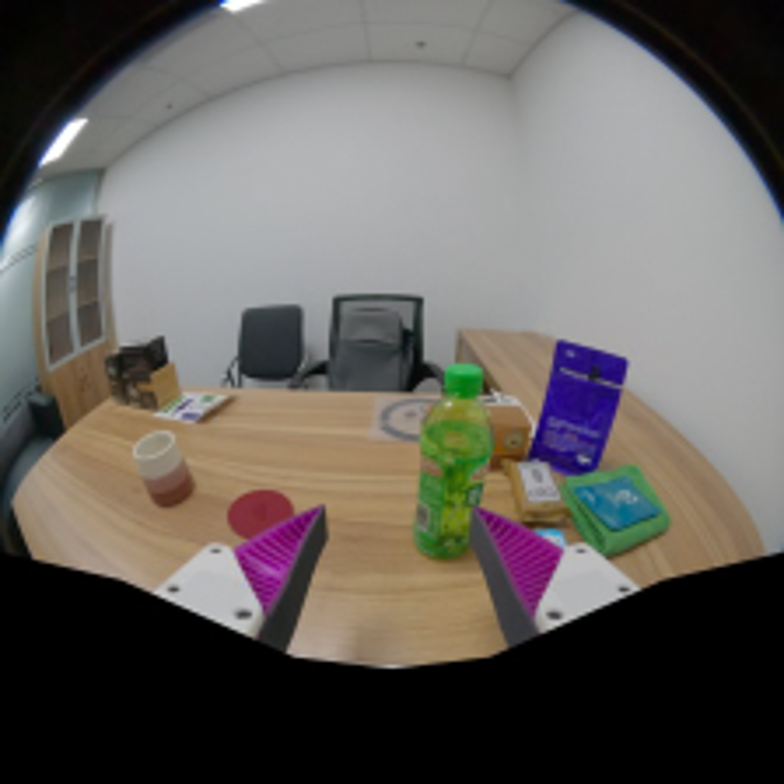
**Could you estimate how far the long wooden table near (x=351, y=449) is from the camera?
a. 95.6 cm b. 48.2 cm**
b. 48.2 cm

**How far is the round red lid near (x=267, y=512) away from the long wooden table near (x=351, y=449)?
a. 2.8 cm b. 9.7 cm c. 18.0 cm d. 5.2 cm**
c. 18.0 cm

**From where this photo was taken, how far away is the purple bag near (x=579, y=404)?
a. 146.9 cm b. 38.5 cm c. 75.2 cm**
b. 38.5 cm

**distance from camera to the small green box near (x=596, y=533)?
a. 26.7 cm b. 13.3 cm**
a. 26.7 cm

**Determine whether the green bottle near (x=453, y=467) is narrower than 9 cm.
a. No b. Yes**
b. Yes

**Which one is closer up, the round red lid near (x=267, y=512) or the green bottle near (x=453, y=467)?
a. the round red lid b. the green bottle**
b. the green bottle

